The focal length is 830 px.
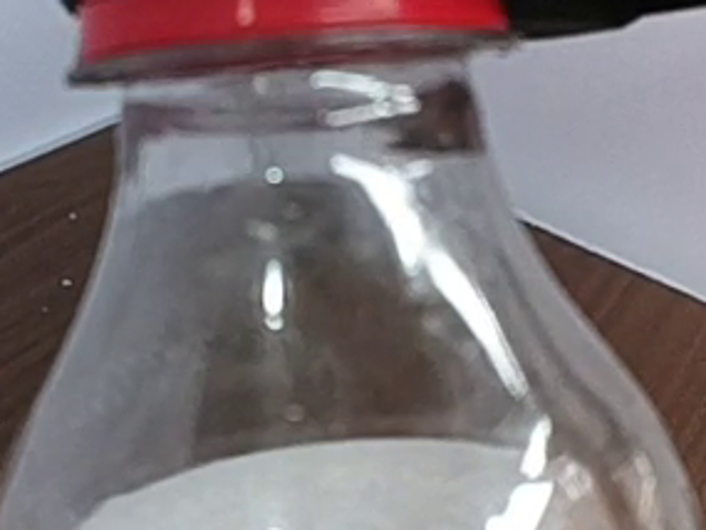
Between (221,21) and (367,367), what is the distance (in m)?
0.02

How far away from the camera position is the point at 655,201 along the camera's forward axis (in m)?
0.70

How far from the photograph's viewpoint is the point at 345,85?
48mm

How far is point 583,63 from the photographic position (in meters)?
0.67

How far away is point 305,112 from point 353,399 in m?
0.02

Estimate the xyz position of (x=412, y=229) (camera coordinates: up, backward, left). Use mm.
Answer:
(2, -51, -4)

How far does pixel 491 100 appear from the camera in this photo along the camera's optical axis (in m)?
0.73

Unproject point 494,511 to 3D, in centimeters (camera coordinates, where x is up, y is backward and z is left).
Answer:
(-1.5, -5.0, -0.9)

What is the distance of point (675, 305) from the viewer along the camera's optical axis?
0.64 metres

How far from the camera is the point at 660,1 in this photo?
0.11 m

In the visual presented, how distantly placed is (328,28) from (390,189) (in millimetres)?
11

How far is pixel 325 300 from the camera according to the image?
0.163 feet

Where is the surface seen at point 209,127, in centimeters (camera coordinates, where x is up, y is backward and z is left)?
(0.8, -5.0, 0.9)

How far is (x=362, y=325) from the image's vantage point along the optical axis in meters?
0.05

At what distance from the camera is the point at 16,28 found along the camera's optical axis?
642 mm

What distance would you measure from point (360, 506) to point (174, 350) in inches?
0.59
